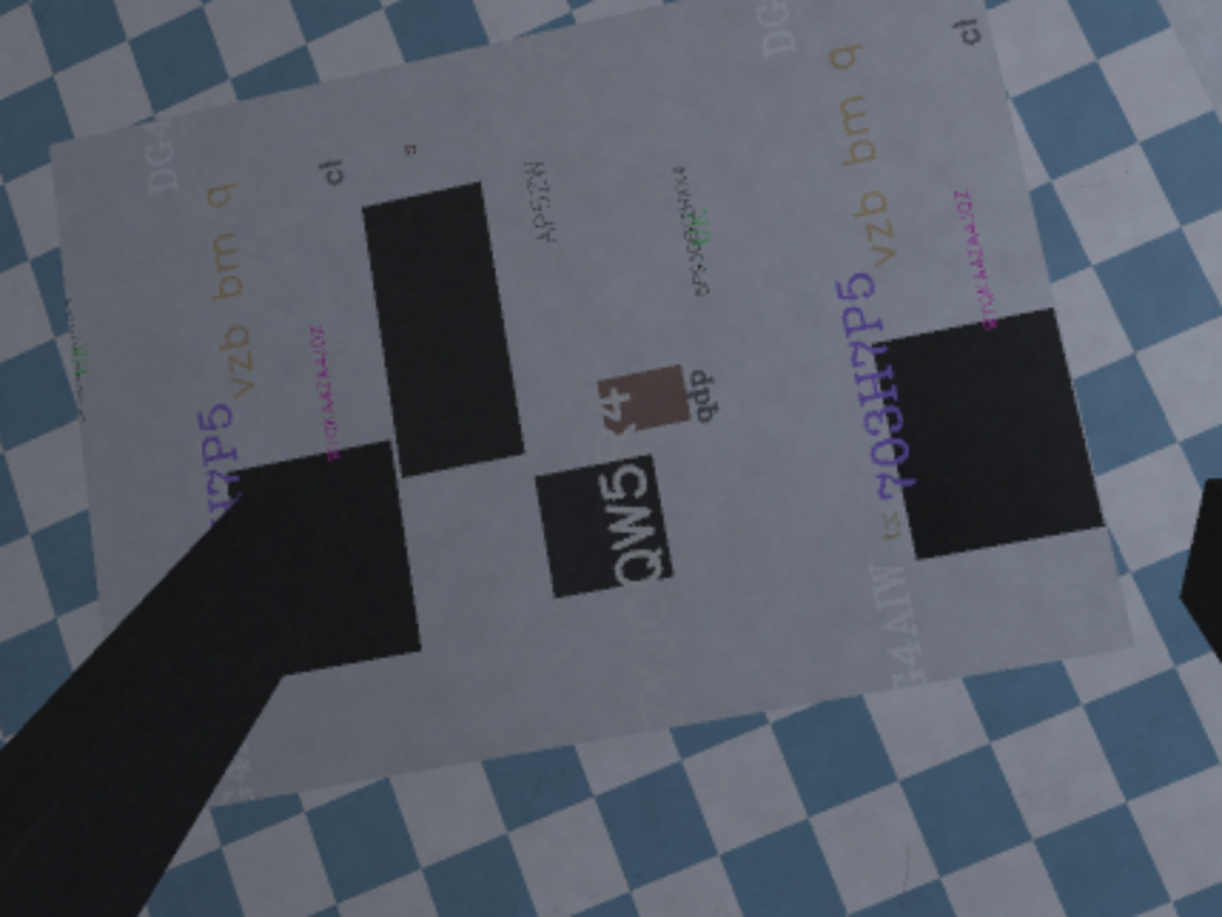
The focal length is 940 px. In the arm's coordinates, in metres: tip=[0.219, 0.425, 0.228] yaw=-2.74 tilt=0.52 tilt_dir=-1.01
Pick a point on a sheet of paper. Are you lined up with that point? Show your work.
Sheet of paper: at (602, 371)
Spot straight below the gripper: (799, 473)
Offset right in the image ≈ -0.058 m
Offset up in the image ≈ 0.030 m
Image right, in the arm's axes = (cos(yaw), sin(yaw)) = (cos(-2.74), sin(-2.74)) = (-0.920, -0.391)
Image up, in the arm's axes = (-sin(yaw), cos(yaw)) = (0.391, -0.920)
Move = offset right × image right + offset up × image up = -0.058 × (-0.920, -0.391) + 0.030 × (0.391, -0.920) = (0.065, -0.005) m
Goal = tip + move = (0.219, 0.425) + (0.065, -0.005) = (0.284, 0.420) m
Length of the move = √(0.065² + (-0.005)²) = 0.065 m
Lined up (within 0.02 m)? 0.065 ≥ 0.02, so no
